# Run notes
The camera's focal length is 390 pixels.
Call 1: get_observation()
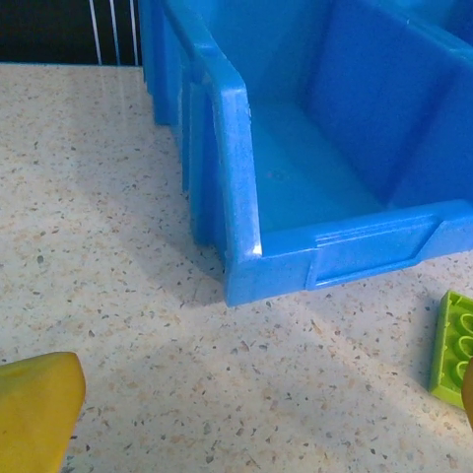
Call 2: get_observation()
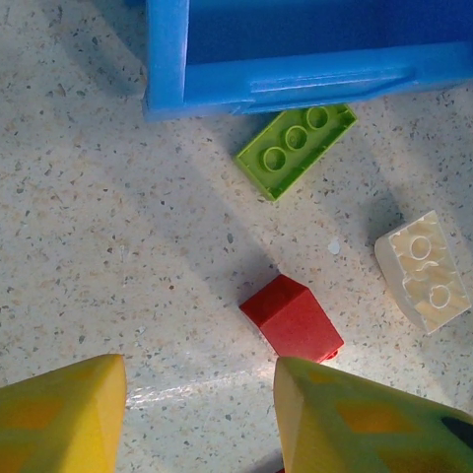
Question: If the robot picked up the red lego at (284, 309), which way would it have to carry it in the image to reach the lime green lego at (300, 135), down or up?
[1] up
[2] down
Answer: [1] up

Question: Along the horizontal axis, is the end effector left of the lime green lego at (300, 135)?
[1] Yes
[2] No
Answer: [1] Yes

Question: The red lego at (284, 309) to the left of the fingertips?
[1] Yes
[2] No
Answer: [2] No

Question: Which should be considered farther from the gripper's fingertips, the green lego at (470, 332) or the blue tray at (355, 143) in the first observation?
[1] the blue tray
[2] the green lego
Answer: [1] the blue tray

